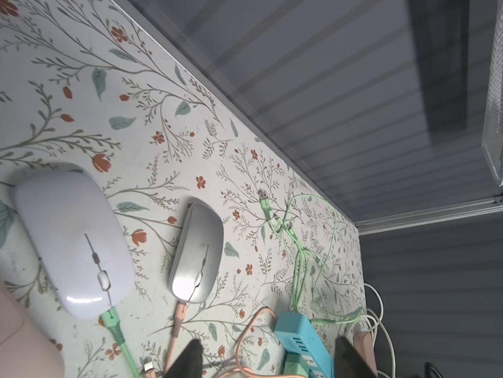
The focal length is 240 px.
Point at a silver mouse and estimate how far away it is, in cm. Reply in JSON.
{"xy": [196, 251], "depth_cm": 26.8}
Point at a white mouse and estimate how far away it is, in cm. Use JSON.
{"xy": [73, 240], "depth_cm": 17.9}
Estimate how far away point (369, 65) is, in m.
0.373
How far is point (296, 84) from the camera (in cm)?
40.7
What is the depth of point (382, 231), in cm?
90.1
